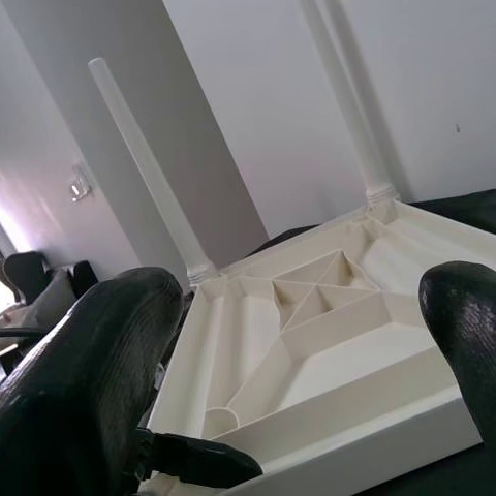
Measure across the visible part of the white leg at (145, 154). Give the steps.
Physical span ≈ 32.8 cm
Opposite edges: (100, 57), (204, 279)
Span in the image = √((204 - 100)² + (279 - 57)²) = 245 px
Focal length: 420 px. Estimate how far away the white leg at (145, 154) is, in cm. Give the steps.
Depth = focal length × physical span / span in the image = 420 × 32.8 / 245 = 56.2 cm
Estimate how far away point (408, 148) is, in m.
0.65
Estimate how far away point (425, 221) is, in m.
0.53
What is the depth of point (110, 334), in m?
0.07
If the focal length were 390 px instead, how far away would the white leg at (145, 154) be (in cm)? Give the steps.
Depth = focal length × physical span / span in the image = 390 × 32.8 / 245 = 52.2 cm
